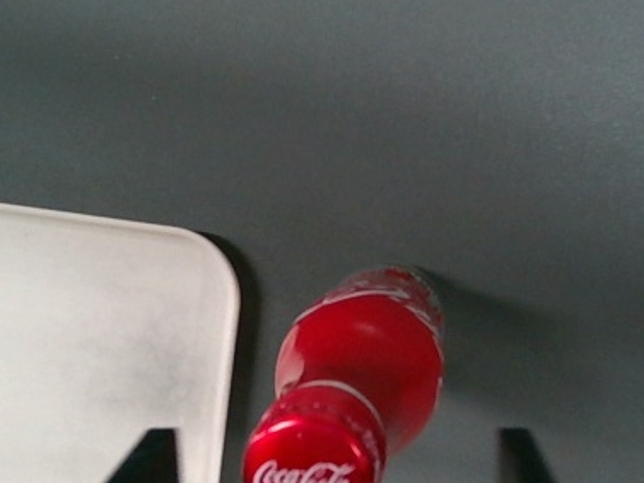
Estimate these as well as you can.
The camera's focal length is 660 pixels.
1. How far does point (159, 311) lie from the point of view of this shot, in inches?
I'd estimate 12.9 in.
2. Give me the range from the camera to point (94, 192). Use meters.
It's about 0.330 m away.
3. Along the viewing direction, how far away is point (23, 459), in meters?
It's 0.345 m away.
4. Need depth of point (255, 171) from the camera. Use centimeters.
Approximately 31.7 cm.
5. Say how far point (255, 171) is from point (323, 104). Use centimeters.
It's about 4.5 cm.
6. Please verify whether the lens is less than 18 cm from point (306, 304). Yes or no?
No
